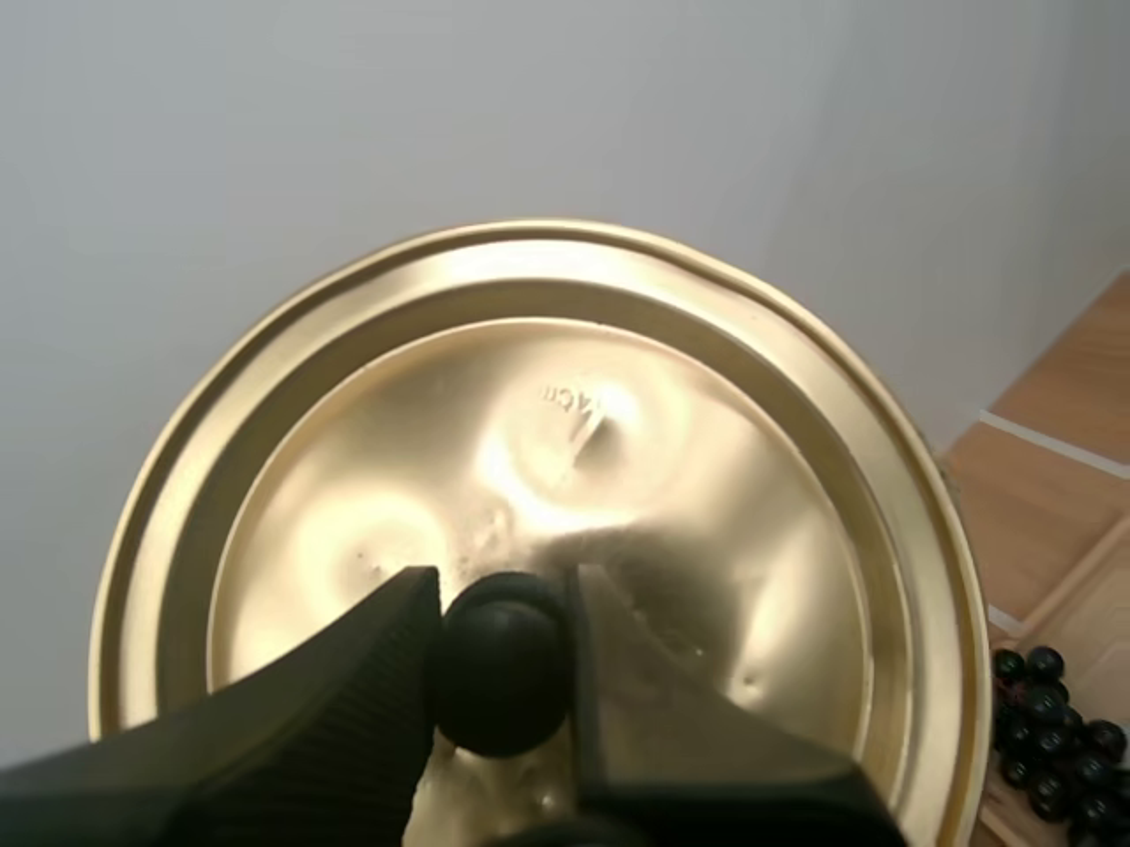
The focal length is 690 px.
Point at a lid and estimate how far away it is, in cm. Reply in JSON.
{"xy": [535, 396], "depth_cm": 14.3}
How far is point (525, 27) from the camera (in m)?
0.291
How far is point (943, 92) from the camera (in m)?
0.447
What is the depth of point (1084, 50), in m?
0.504
